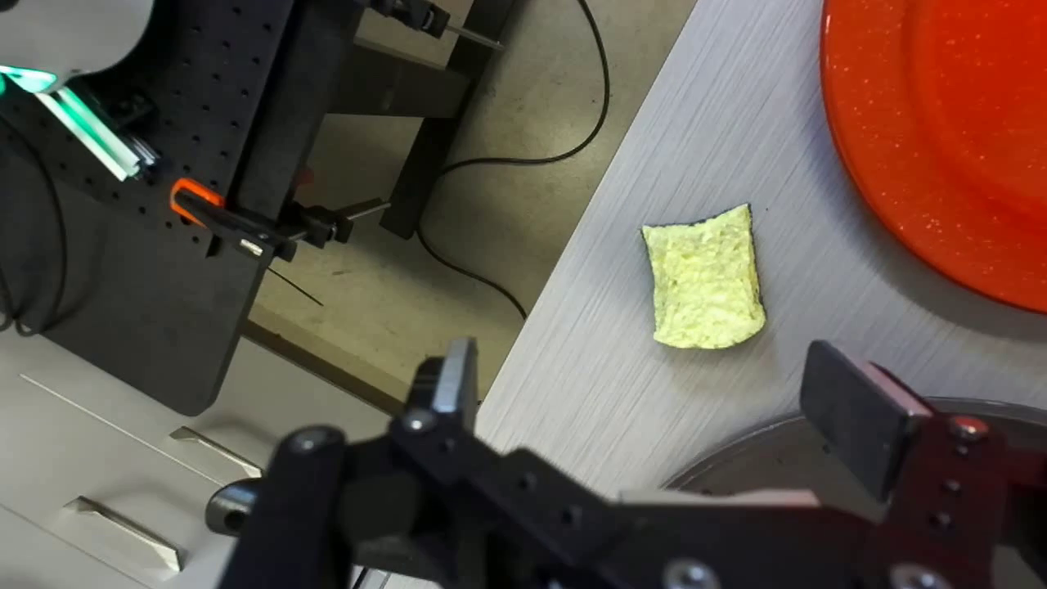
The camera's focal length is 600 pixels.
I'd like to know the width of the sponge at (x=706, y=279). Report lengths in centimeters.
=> 5.0 centimeters
